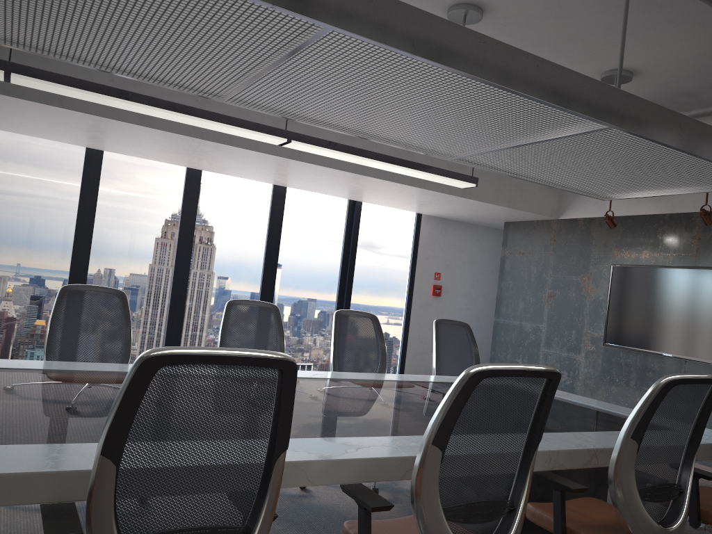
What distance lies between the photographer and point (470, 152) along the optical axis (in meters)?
4.05

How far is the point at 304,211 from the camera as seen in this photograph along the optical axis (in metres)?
8.38

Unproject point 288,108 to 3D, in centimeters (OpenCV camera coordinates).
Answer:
(-39, -91, 354)

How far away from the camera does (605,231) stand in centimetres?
739

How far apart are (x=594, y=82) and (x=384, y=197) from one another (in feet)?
16.4

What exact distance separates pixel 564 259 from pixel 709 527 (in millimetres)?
5108

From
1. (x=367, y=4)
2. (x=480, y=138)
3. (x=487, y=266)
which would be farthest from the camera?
(x=487, y=266)

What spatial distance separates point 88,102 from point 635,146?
4275 millimetres

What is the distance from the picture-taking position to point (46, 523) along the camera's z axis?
62.5 inches

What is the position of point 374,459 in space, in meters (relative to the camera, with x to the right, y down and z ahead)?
(0.06, 0.68, 2.17)

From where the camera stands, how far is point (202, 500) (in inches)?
63.0

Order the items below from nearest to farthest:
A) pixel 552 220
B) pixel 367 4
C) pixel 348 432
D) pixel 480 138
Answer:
pixel 367 4 < pixel 348 432 < pixel 480 138 < pixel 552 220

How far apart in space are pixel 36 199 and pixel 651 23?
6.16 metres

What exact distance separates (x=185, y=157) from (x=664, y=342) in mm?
5459

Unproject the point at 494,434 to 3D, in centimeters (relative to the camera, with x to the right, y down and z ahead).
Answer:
(46, 56, 205)

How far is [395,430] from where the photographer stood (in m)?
2.65

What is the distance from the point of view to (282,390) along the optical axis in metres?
1.55

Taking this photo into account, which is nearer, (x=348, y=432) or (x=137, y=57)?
(x=348, y=432)

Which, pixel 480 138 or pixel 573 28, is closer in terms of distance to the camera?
pixel 480 138

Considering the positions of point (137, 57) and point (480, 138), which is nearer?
point (137, 57)

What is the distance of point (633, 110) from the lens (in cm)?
316

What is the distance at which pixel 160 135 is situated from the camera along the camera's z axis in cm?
573

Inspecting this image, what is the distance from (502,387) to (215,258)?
20.5ft
